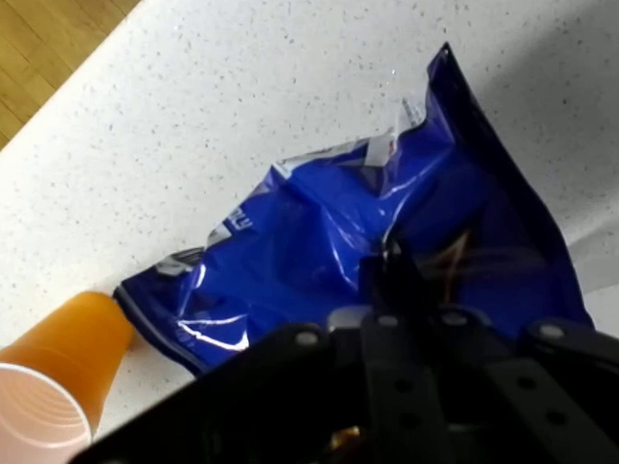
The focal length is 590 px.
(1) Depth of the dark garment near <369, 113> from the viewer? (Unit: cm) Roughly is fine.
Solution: Not in view.
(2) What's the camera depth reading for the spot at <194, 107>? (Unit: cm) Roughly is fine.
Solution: About 38 cm.
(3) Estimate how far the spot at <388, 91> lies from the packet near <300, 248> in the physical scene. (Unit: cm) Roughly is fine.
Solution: About 22 cm.
